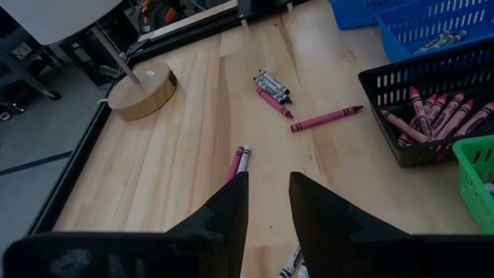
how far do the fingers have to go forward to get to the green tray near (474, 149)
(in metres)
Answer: 0.077 m
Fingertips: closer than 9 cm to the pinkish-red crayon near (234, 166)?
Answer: no
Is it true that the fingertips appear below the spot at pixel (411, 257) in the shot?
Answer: no
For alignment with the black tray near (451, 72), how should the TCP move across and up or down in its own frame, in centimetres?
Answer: right 20.5 cm; up 3.5 cm
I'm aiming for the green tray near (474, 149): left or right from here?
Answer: right
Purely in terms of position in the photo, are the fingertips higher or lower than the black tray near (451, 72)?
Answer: lower
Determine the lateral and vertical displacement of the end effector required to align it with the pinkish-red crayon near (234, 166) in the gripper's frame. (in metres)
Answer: left 0.029 m; down 0.081 m
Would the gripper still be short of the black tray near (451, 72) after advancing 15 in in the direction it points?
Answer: no
